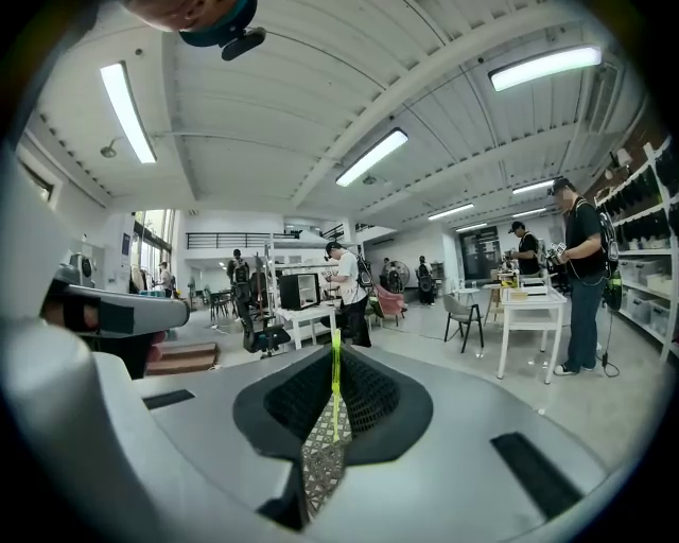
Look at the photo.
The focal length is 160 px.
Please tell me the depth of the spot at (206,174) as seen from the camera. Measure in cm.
It's roughly 180.6 cm from the lens.

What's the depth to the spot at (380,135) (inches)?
The camera is 64.7 in from the spot at (380,135).

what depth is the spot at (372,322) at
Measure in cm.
Approximately 334.1 cm.

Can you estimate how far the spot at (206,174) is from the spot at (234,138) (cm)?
92.7 cm or so.

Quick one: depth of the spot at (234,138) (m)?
1.361 m, roughly.

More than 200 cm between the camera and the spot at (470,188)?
yes

